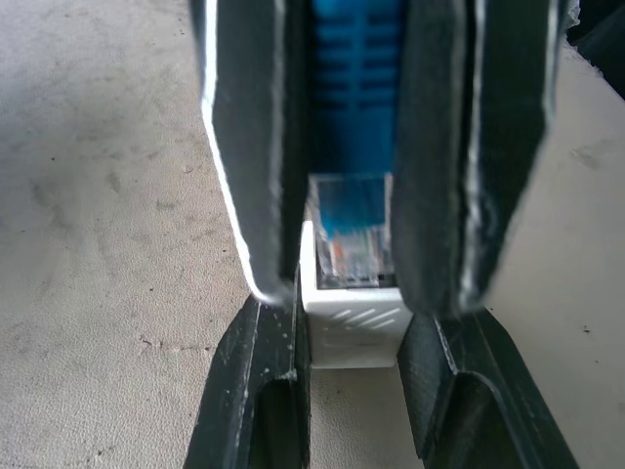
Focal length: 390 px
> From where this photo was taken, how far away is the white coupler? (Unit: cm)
7.7 cm
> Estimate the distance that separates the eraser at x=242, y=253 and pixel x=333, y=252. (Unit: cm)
eraser not visible
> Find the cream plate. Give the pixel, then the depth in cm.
no cream plate visible
